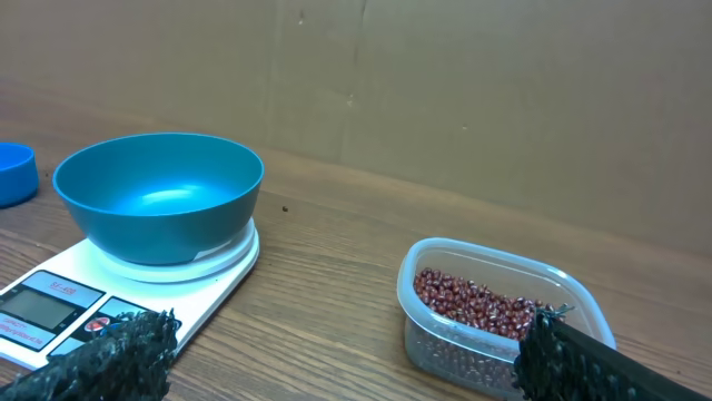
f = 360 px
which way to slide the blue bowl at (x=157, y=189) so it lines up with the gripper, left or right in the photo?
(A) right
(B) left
(A)
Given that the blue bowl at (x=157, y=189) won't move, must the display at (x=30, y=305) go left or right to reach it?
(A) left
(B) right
(B)
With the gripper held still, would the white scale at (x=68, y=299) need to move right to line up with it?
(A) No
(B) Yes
(B)
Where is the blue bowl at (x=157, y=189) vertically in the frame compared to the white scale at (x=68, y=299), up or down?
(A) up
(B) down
(A)
